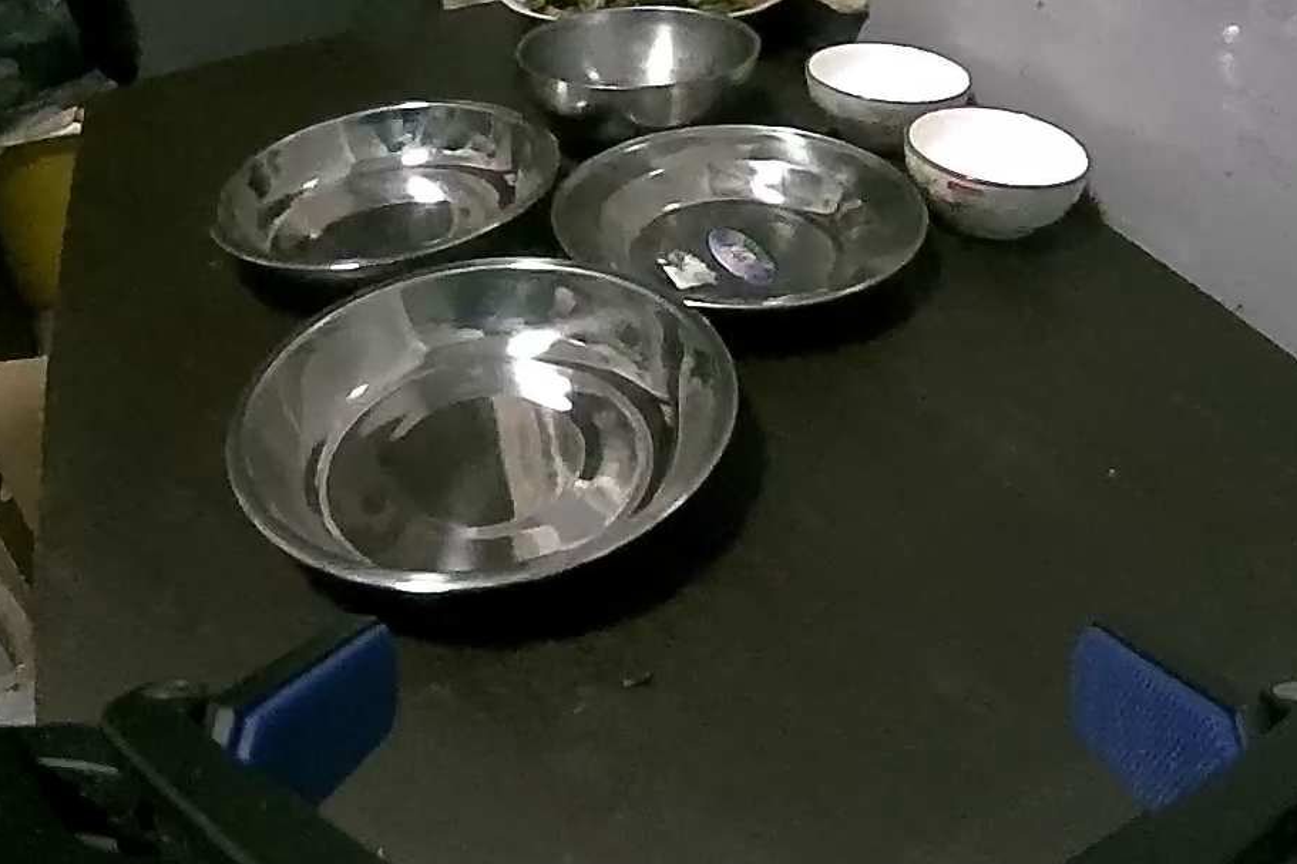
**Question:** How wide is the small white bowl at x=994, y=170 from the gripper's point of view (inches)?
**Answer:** 3 inches

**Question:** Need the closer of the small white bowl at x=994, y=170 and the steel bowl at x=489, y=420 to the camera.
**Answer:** the steel bowl

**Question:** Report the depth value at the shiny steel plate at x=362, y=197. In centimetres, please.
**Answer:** 48 centimetres

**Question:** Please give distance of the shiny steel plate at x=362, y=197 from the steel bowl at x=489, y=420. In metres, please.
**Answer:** 0.19 metres

